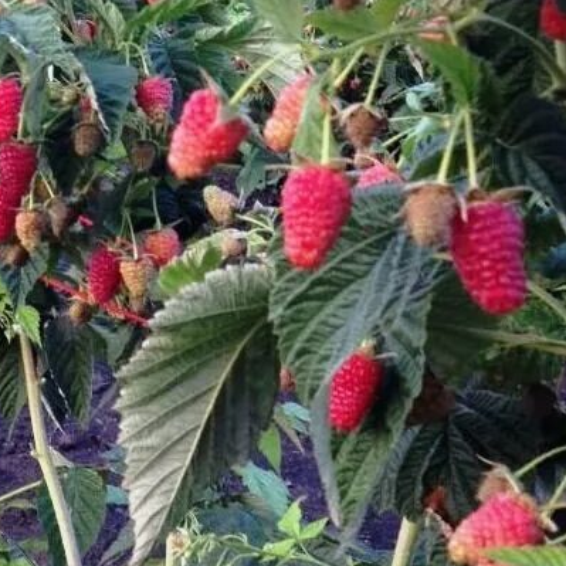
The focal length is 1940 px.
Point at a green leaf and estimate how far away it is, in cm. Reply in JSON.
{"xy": [196, 397], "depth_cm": 58.3}
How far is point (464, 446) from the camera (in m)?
0.628
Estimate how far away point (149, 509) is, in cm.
58.3
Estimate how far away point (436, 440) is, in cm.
63.1
